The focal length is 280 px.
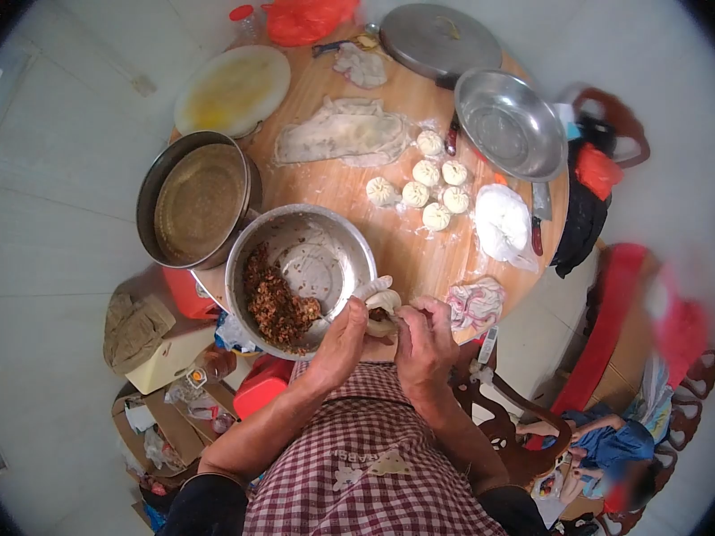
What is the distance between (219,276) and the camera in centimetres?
66.6

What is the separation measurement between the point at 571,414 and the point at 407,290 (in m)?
1.242

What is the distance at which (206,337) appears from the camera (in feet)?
3.666

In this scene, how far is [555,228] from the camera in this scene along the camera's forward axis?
26.15 inches

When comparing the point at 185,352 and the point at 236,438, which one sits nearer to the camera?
the point at 236,438

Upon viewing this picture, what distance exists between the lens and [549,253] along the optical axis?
2.171 feet

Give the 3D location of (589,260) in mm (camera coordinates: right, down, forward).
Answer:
(1397, -52, 1223)

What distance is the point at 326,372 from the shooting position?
0.976ft

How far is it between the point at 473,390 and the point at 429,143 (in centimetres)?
86.9

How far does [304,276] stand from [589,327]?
5.594 feet

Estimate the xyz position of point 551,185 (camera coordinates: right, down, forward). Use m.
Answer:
(0.592, -0.257, 0.661)

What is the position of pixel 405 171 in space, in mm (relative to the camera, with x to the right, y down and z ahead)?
(125, -251, 682)

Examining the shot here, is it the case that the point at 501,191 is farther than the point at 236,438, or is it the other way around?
the point at 501,191

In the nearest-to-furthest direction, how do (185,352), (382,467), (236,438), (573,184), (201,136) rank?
(382,467), (236,438), (201,136), (573,184), (185,352)

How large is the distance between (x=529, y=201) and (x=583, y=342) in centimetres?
114.9

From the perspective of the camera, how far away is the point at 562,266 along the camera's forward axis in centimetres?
95.1

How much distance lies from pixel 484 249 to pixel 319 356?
0.541 metres

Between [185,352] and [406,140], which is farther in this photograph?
[185,352]

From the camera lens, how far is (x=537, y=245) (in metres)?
0.650

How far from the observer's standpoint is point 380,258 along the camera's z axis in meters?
0.675

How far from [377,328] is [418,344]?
0.064 metres

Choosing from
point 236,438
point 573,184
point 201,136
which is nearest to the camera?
point 236,438

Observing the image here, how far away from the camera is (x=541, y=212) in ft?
2.177
